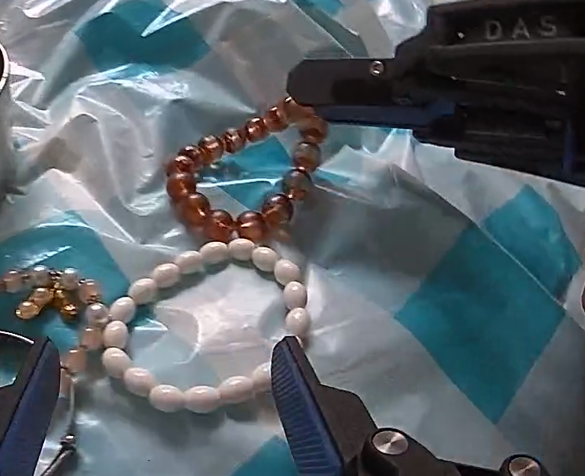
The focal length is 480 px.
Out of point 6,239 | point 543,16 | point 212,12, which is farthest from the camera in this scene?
point 212,12

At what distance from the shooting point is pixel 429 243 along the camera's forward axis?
0.177 meters

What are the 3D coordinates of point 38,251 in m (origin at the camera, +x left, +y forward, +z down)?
(0.088, 0.151, 0.005)

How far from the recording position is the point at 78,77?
8.53 inches

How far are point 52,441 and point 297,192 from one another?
4.85 inches

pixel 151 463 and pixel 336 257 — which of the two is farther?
pixel 336 257

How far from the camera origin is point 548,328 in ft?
0.559

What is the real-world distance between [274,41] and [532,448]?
21.9 cm

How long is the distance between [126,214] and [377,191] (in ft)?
0.318

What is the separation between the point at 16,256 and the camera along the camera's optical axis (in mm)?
148

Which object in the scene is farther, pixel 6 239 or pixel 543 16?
pixel 6 239

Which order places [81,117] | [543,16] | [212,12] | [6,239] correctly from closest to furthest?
[543,16] → [6,239] → [81,117] → [212,12]

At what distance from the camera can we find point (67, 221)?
0.531 ft

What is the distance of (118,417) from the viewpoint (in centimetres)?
12.7

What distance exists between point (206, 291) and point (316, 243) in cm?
4.4

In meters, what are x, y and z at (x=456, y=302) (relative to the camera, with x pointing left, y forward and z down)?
(-0.061, 0.168, 0.023)

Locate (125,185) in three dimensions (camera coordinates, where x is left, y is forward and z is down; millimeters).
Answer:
(66, 183, -21)

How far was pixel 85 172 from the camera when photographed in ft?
0.608

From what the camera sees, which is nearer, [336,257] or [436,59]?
[436,59]

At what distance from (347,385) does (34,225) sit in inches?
4.80

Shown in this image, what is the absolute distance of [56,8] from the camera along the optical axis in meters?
0.228

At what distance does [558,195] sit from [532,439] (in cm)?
14.3

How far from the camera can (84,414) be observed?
0.126m
